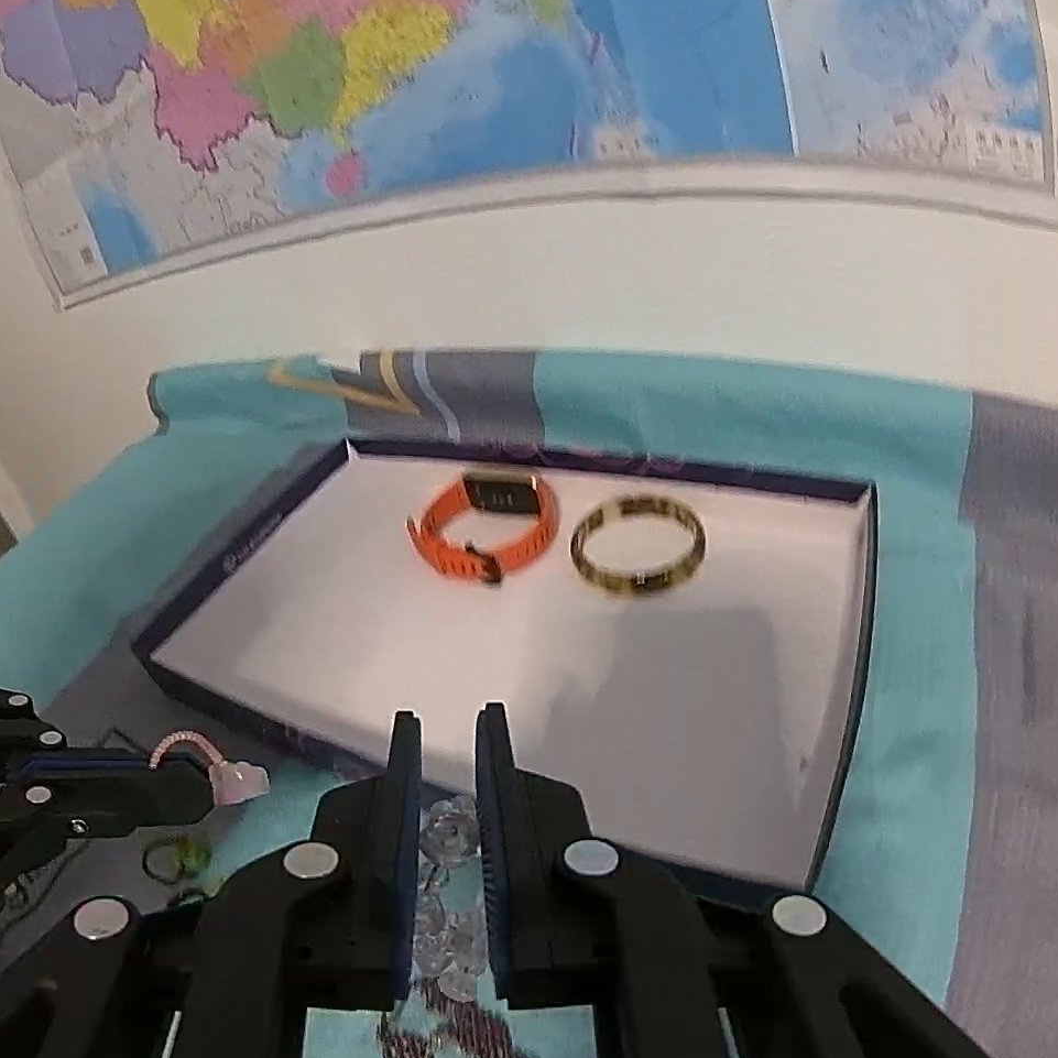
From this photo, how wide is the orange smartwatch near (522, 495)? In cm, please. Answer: Around 6.9 cm across.
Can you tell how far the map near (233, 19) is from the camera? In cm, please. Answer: Somewhere near 33.3 cm.
